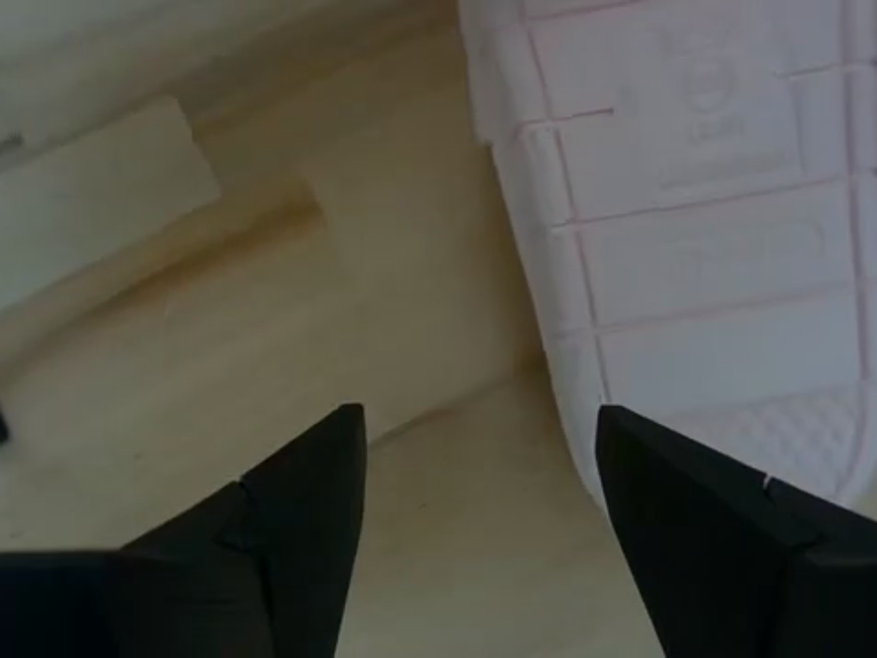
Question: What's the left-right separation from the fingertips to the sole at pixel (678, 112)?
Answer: right: 1.8 inches

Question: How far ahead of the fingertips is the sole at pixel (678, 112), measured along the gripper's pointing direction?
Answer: 1.9 inches

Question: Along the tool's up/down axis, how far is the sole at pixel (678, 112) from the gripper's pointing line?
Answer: up: 2.2 inches

